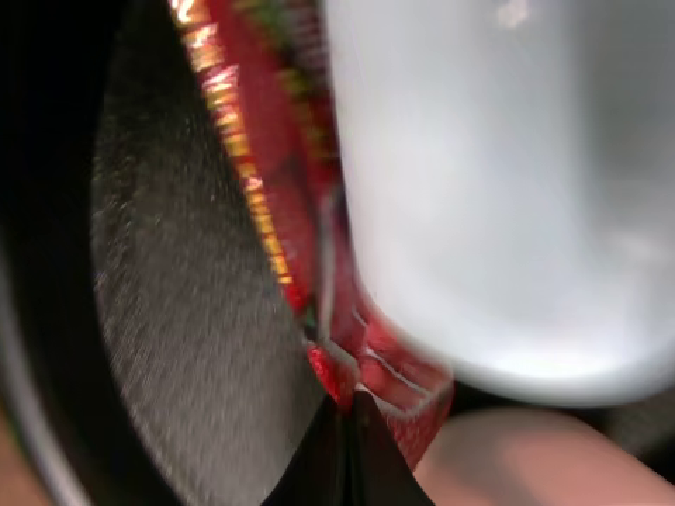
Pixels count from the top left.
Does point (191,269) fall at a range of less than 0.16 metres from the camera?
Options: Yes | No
Yes
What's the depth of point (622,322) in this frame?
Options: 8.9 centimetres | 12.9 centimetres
12.9 centimetres
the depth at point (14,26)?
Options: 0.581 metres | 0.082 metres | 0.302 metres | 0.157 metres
0.082 metres
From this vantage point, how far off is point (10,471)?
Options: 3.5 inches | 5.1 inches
5.1 inches
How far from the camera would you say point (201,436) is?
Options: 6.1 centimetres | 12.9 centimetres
12.9 centimetres
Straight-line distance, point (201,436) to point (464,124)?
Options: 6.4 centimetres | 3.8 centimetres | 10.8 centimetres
10.8 centimetres
